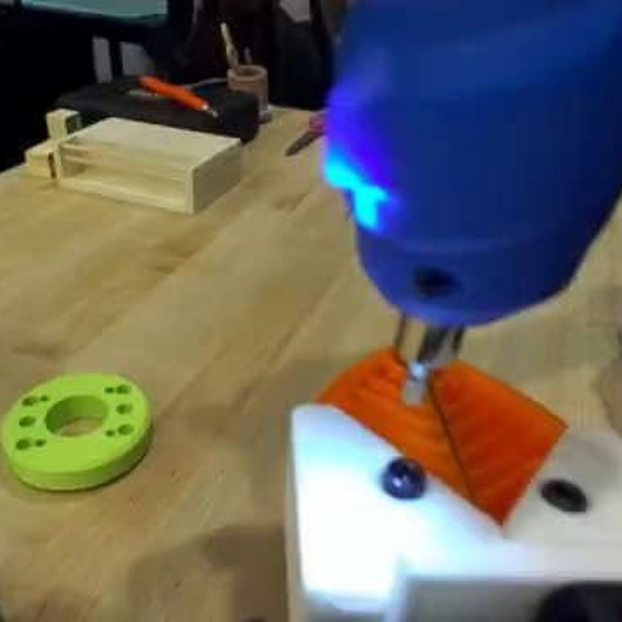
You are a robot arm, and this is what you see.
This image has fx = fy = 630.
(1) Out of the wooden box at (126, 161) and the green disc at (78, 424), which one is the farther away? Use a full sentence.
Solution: Between the wooden box at (126, 161) and the green disc at (78, 424), the object deeper in the scene is the wooden box.
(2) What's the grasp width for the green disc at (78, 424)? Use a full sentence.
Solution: The true width of the green disc at (78, 424) is 0.087 m.
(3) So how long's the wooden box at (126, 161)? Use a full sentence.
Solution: The true length of the wooden box at (126, 161), not its pixel size, is 0.214 m.
